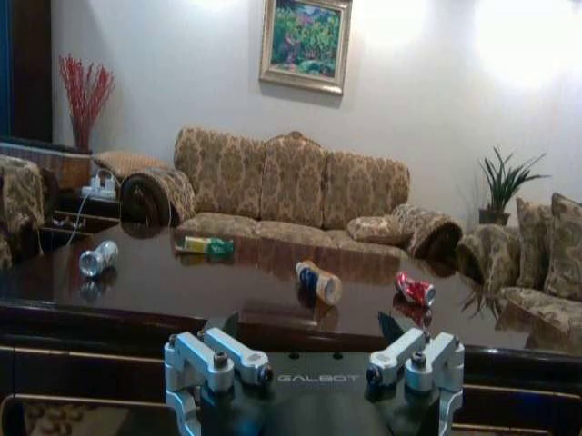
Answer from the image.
Input: For my lab report, what is the width of the bottle at (320, 282), in inches? Reply in plain English.
Output: It measures about 3.1 inches.
Input: How much distance separates the camera from the bottle at (320, 282), in inches? Reply in plain English.
Output: That's 35.1 inches.
